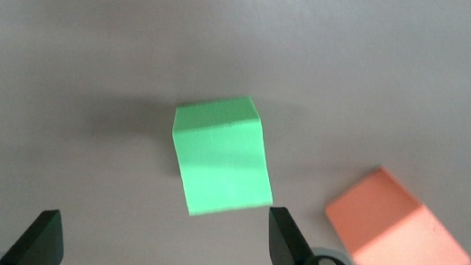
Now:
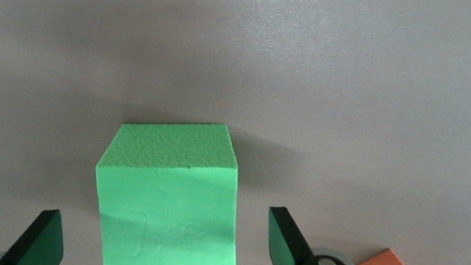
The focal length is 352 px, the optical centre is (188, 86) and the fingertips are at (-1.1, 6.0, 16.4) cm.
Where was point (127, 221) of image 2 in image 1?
[196, 164]
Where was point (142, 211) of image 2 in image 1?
[205, 156]
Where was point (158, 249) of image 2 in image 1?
[219, 178]
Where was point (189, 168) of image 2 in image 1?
[230, 126]
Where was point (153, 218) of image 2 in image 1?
[212, 159]
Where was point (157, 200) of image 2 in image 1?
[213, 148]
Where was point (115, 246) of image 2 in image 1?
[192, 180]
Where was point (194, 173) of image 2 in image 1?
[233, 129]
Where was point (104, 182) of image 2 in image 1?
[178, 141]
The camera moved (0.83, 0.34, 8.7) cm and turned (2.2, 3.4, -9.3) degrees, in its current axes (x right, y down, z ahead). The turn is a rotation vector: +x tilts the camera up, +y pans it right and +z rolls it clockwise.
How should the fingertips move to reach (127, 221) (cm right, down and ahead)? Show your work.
Match in image 1: (196, 164)
Lens distortion: small
Corrected for the turn = (196, 164) rotated by (-2.2, -3.4, 9.3) degrees = (161, 177)
Disparity in y = 177 - 221 = -44 px
Pixels from centre = 177 - 86 = 91 px
Depth = (focal length * move down - pixels from centre * move ahead) / disparity = (352 * 0.34 - 91 * 8.7) / (-44) = (119.68 - 791.7) / (-44) = -672.02 / (-44) = 15.3 cm
Right of the camera = (x - centre x) * depth / focal length = (127 - 188) * 15.3 / 352 = -2.7 cm
Down from the camera = (y - centre y) * depth / focal length = (221 - 86) * 15.3 / 352 = 5.9 cm
From the fingertips = (right, down, depth) - fingertips = (-2.7, 5.9, 15.3) - (-1.1, 6.0, 16.4) = (-1.6, -0.1, -1.1) cm
Is that point where the fingertips would close? yes
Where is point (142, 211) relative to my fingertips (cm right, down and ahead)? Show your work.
Match in image 1: (205, 156)
Lens distortion: small
Corrected for the turn = (205, 156) rotated by (-2.2, -3.4, 9.3) degrees = (172, 170)
Disparity in y = 170 - 211 = -41 px
Pixels from centre = 170 - 86 = 84 px
Depth = (focal length * move down - pixels from centre * move ahead) / disparity = (352 * 0.34 - 84 * 8.7) / (-41) = (119.68 - 730.8) / (-41) = -611.12 / (-41) = 14.9 cm
Right of the camera = (x - centre x) * depth / focal length = (142 - 188) * 14.9 / 352 = -1.9 cm
Down from the camera = (y - centre y) * depth / focal length = (211 - 86) * 14.9 / 352 = 5.3 cm
From the fingertips = (right, down, depth) - fingertips = (-1.9, 5.3, 14.9) - (-1.1, 6.0, 16.4) = (-0.8, -0.7, -1.5) cm
Is that point where the fingertips would close? yes
